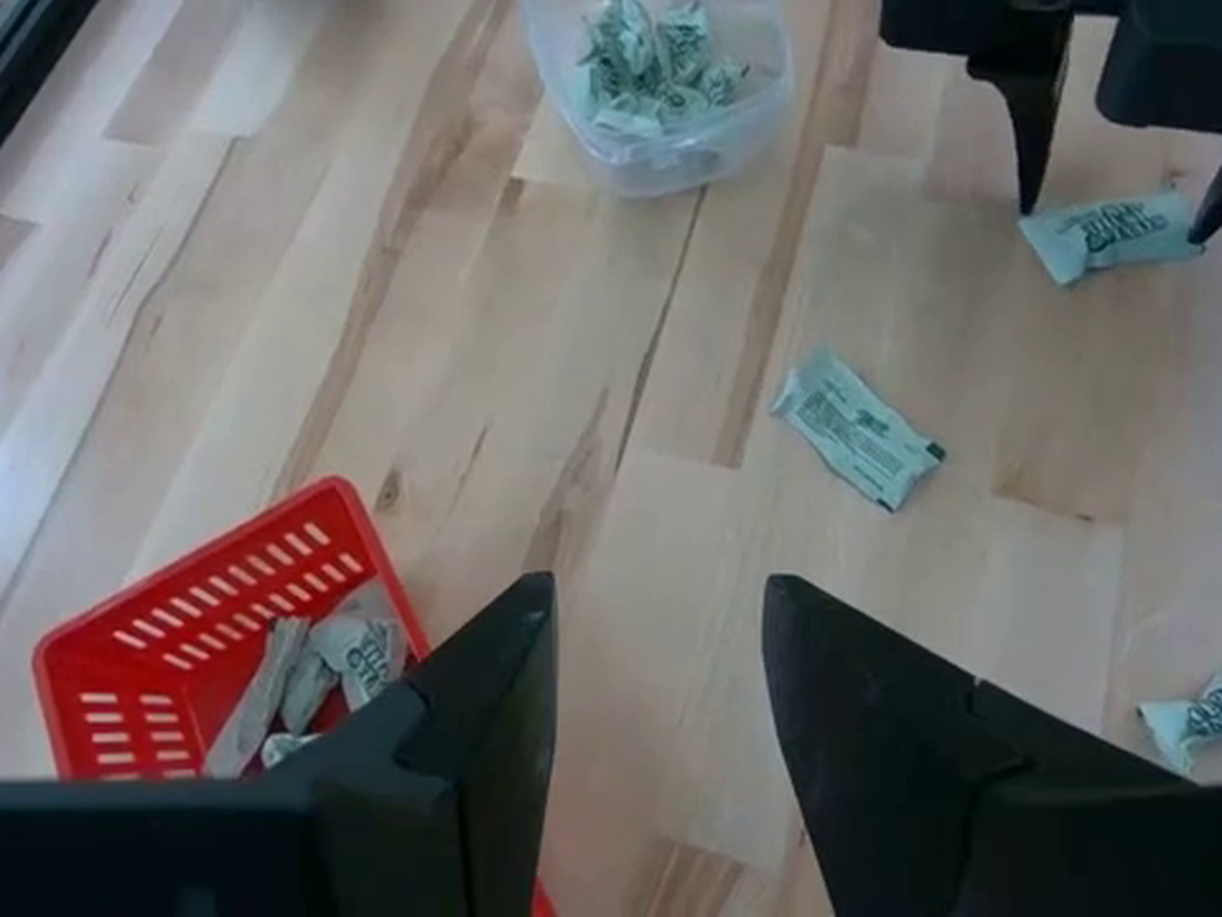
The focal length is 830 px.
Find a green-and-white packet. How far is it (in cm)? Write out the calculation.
Pixel: (861, 434)
Edges: (789, 374), (914, 482)
Size in pixels = √((914 - 789)² + (482 - 374)²) = 165 px
Actual size ≈ 6.0 cm
Depth = focal length · actual size / size in pixels = 830 · 6.0 / 165 = 30.2 cm
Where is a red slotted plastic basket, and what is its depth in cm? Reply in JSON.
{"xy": [148, 666], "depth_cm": 28.3}
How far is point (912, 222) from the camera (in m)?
0.333
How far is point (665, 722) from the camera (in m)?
0.277
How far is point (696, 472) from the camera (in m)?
0.307
